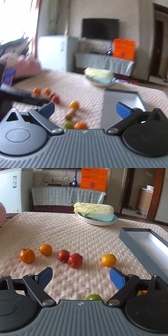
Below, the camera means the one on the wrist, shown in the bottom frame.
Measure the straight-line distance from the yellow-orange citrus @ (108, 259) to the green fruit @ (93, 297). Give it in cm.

~11.3 centimeters

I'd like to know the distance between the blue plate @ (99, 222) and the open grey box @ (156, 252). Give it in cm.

Best guess: 26.4 centimeters.

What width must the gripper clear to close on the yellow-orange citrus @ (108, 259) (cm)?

Roughly 4.0 centimeters.

